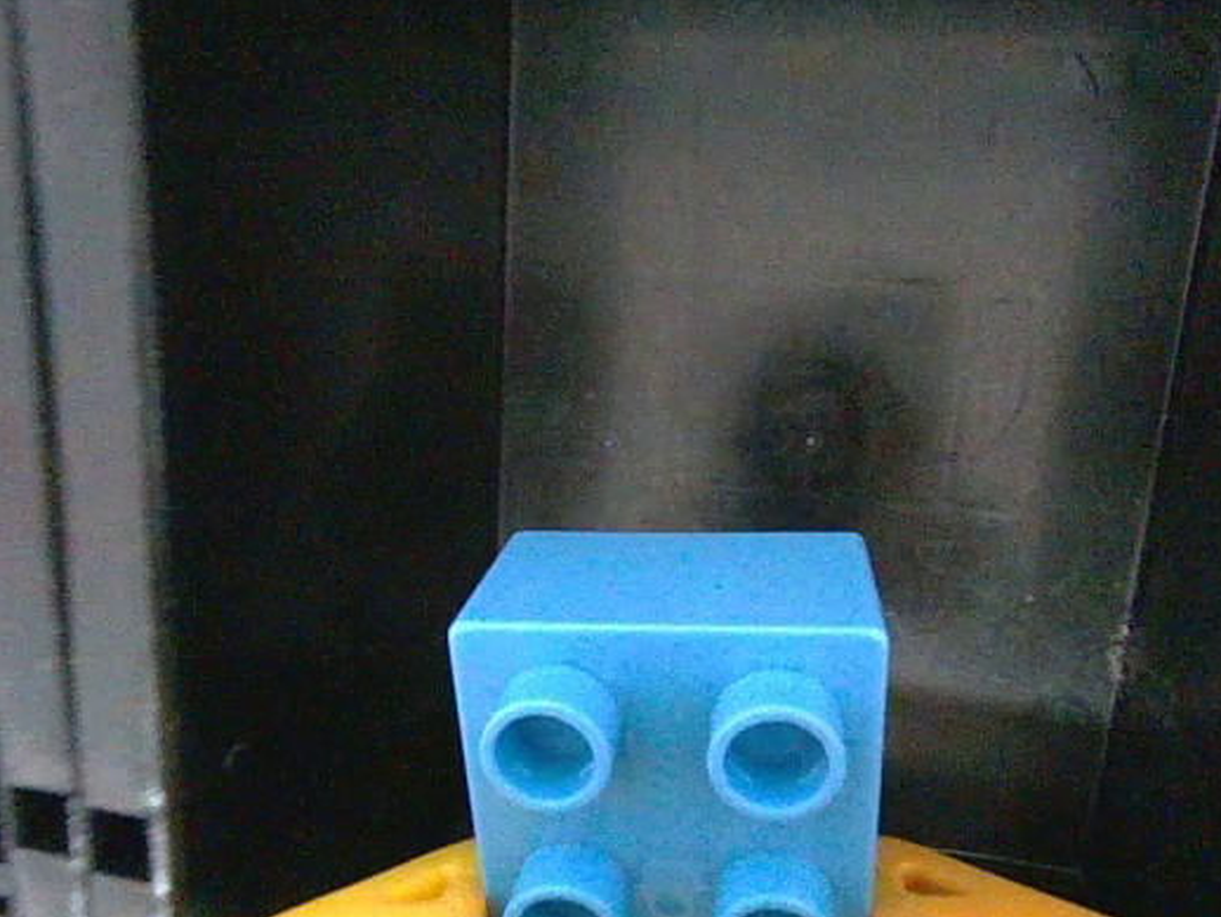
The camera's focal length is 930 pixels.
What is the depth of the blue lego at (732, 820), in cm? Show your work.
Real size ≈ 3.1 cm
Opposite edges: (474, 820), (875, 820)
Size in pixels = 875 - 474 = 401 px
Distance from the camera = focal length × real size / size in pixels = 930 × 3.1 / 401 = 7.2 cm
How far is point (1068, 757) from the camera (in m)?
0.14
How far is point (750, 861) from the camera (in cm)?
7.0
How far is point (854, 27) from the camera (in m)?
0.12
